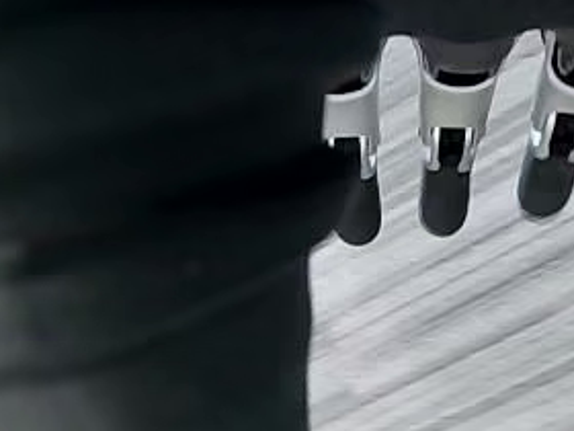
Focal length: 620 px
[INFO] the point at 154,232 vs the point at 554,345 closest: the point at 154,232
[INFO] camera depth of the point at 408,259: 63.9 cm
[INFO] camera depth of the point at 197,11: 5.1 cm
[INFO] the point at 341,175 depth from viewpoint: 6.7 cm
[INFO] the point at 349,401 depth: 63.6 cm
